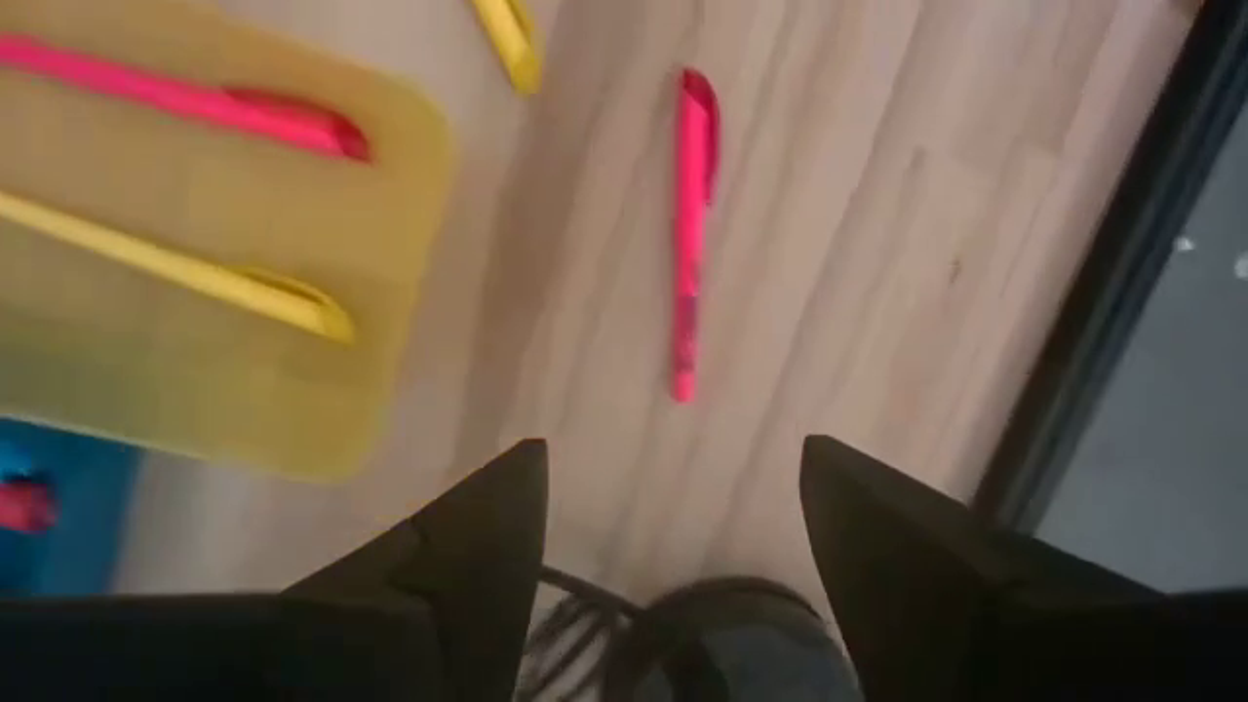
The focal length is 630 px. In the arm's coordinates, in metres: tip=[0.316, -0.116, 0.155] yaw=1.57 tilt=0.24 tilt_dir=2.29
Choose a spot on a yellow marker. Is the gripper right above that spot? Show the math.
Yellow marker: pixel (258, 291)
Where the gripper would land: (573, 320)
Error right in the picture ≈ -0.120 m
Error up in the picture ≈ 0.015 m
Picture right, in the arm's axes = (cos(yaw), sin(yaw)) = (cos(1.57), sin(1.57)) = (0.001, 1.000)
Picture up, in the arm's axes = (-sin(yaw), cos(yaw)) = (-1.000, 0.001)
Move = error right * picture right + error up * picture up = -0.120 * (0.001, 1.000) + 0.015 * (-1.000, 0.001) = (-0.015, -0.120) m
Goal = tip + move = (0.316, -0.116) + (-0.015, -0.120) = (0.301, -0.236) m
Distance to move = sqrt((-0.015)^2 + (-0.120)^2) = 0.121 m
Lined up (within 0.02 m)? 0.121 >= 0.02, so no
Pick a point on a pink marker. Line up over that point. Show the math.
Pink marker: pixel (699, 106)
Where the gripper would land: (573, 320)
Error right in the picture ≈ 0.049 m
Error up in the picture ≈ 0.086 m
Picture right, in the arm's axes = (cos(yaw), sin(yaw)) = (cos(1.57), sin(1.57)) = (0.001, 1.000)
Picture up, in the arm's axes = (-sin(yaw), cos(yaw)) = (-1.000, 0.001)
Move = error right * picture right + error up * picture up = 0.049 * (0.001, 1.000) + 0.086 * (-1.000, 0.001) = (-0.086, 0.049) m
Goal = tip + move = (0.316, -0.116) + (-0.086, 0.049) = (0.230, -0.067) m
Distance to move = sqrt((-0.086)^2 + 0.049^2) = 0.099 m
Lined up already (within 0.02 m)? 0.099 >= 0.02, so no
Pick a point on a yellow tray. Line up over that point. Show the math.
Yellow tray: pixel (141, 363)
Where the gripper would land: (573, 320)
Error right in the picture ≈ -0.166 m
Error up in the picture ≈ -0.012 m
Picture right, in the arm's axes = (cos(yaw), sin(yaw)) = (cos(1.57), sin(1.57)) = (0.001, 1.000)
Picture up, in the arm's axes = (-sin(yaw), cos(yaw)) = (-1.000, 0.001)
Move = error right * picture right + error up * picture up = -0.166 * (0.001, 1.000) + (-0.012) * (-1.000, 0.001) = (0.012, -0.166) m
Goal = tip + move = (0.316, -0.116) + (0.012, -0.166) = (0.328, -0.282) m
Distance to move = sqrt(0.012^2 + (-0.166)^2) = 0.166 m
Lined up already (within 0.02 m)? 0.166 >= 0.02, so no
